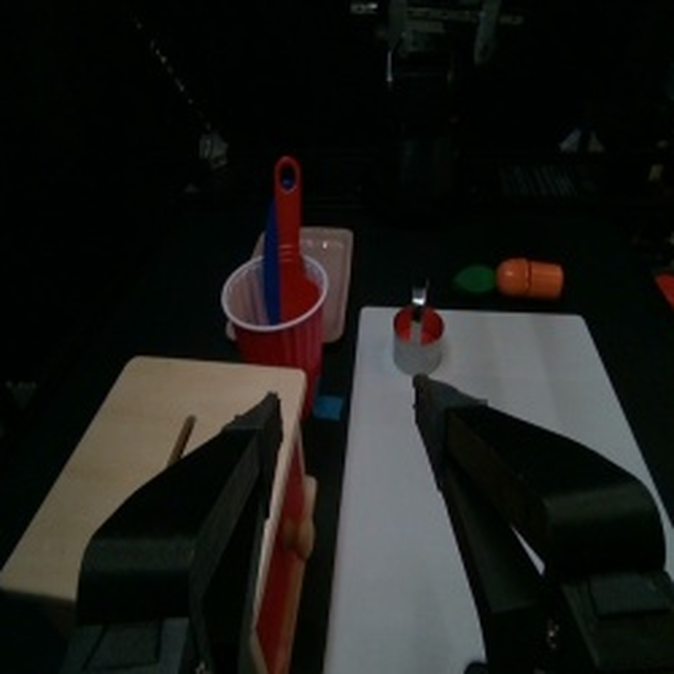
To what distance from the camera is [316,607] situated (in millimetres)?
323

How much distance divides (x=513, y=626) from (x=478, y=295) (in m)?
0.510

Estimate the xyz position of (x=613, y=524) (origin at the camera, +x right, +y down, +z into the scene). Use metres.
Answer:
(0.047, 0.024, 0.071)

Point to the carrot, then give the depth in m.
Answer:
(527, 273), 0.554 m

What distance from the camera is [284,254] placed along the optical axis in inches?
16.48

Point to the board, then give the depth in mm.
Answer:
(416, 518), 360 mm

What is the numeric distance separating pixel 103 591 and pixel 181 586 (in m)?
0.013

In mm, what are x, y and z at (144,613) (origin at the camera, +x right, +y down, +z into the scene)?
(-32, 34, 69)

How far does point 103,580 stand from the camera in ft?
0.227

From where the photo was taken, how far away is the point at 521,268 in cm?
55.7

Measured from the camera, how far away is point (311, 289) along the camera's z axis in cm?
42.8

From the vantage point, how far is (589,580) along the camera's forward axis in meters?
0.071

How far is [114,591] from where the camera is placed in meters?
0.069

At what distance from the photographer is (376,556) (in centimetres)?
34.1
